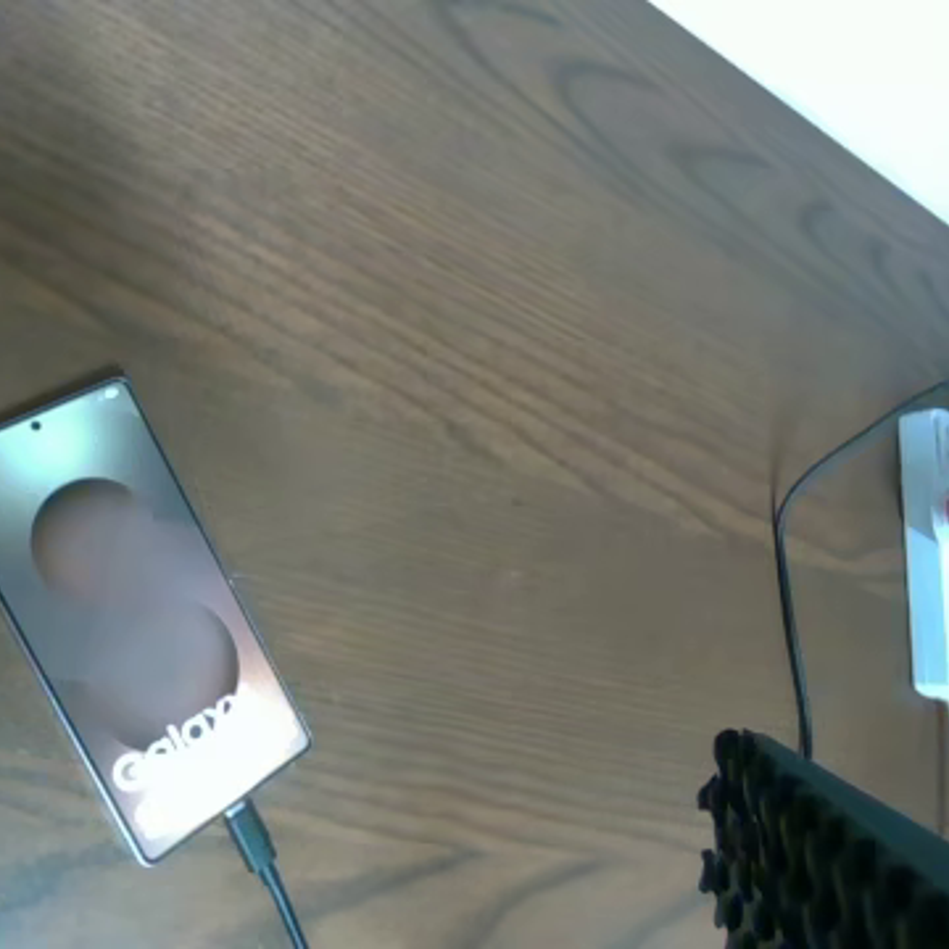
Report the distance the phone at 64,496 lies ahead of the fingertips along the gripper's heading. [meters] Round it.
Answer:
0.20 m more.
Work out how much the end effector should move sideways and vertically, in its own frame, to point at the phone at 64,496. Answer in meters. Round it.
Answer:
Move 0.10 m left and 0.07 m down.
